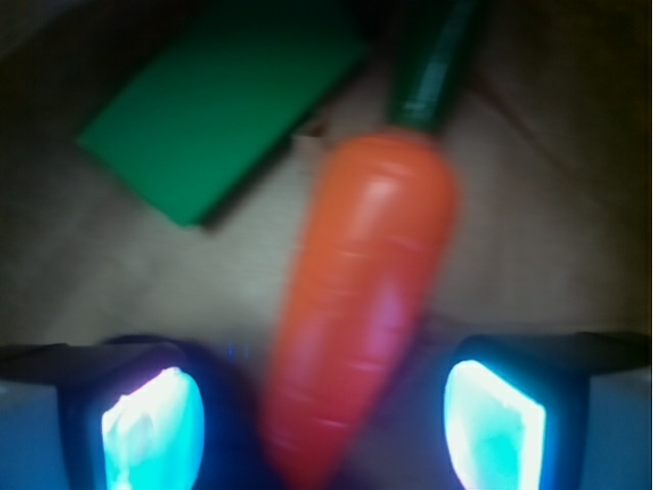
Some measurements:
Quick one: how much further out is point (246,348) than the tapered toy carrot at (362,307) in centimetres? 2.1
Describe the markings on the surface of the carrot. It has thin, short lines running across it.
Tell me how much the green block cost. I can't tell its price from the photo.
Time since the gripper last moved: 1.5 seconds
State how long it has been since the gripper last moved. It has been 1.5 seconds since the gripper last moved.
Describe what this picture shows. A blurry close-up shows an orange toy carrot with a dark green top beside a flat green block on a dim brownish surface, with two glowing gripper fingers at the bottom edge.
